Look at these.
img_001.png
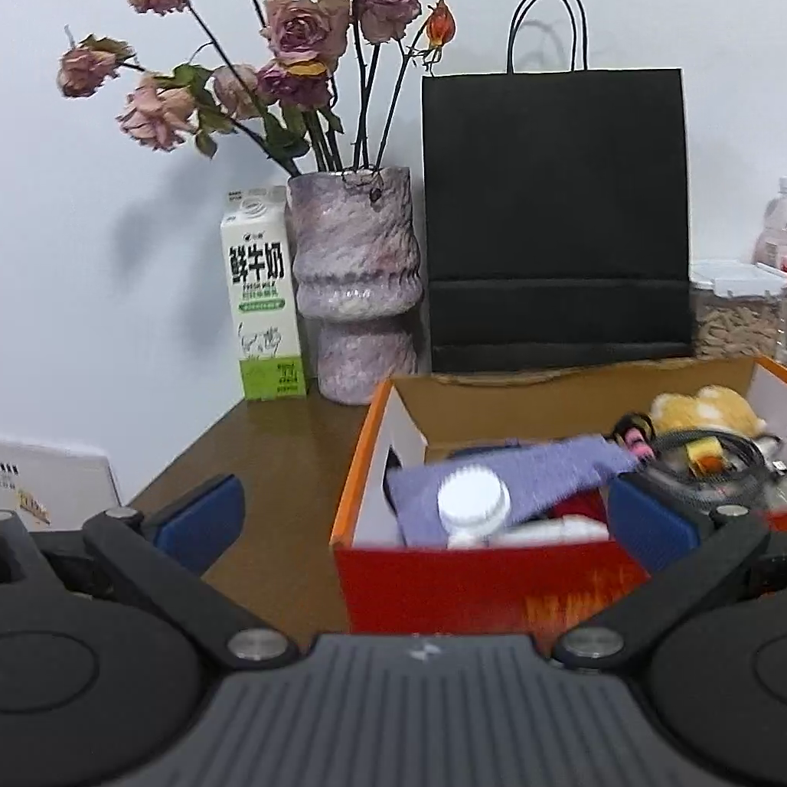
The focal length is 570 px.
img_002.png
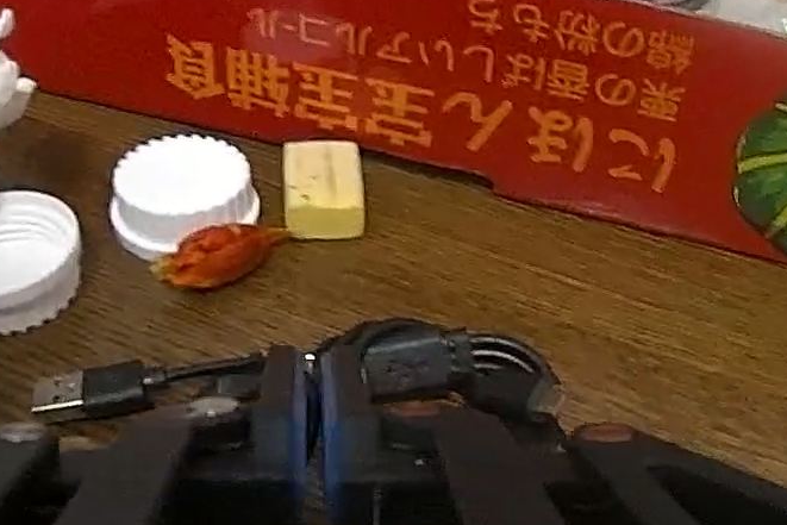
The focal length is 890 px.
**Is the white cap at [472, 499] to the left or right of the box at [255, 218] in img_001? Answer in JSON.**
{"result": "right"}

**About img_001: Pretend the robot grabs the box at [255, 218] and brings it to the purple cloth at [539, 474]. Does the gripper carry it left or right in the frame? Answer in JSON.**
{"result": "right"}

